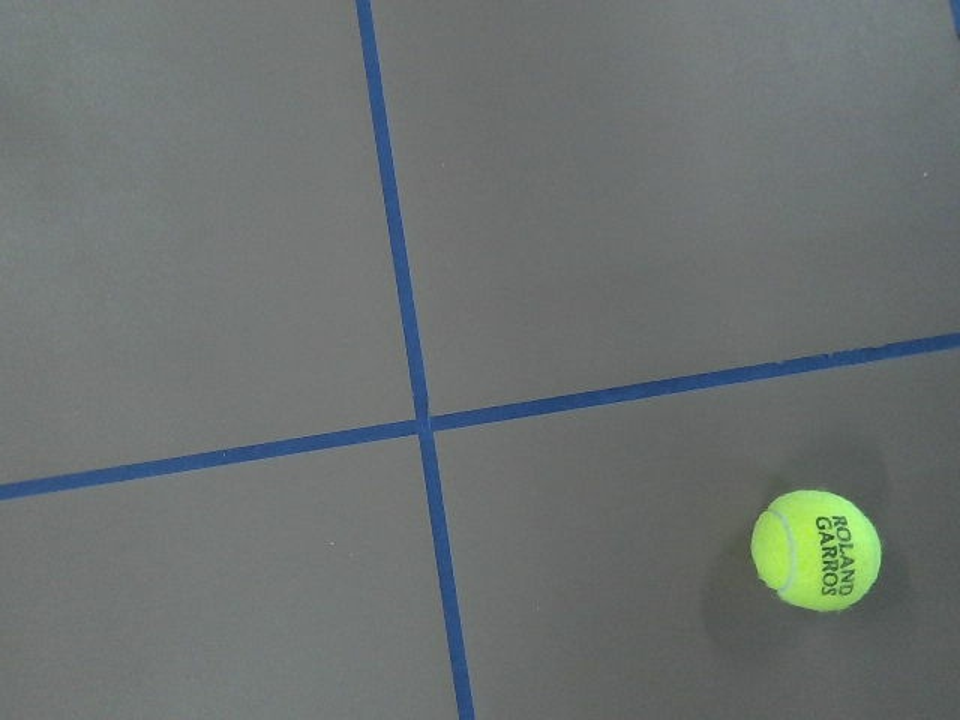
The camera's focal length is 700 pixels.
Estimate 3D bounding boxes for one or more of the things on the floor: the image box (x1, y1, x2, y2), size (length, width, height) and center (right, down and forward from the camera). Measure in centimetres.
1. yellow tennis ball: [752, 490, 882, 612], [6.4, 6.0, 6.7], [19.1, 10.9, 41.2] cm

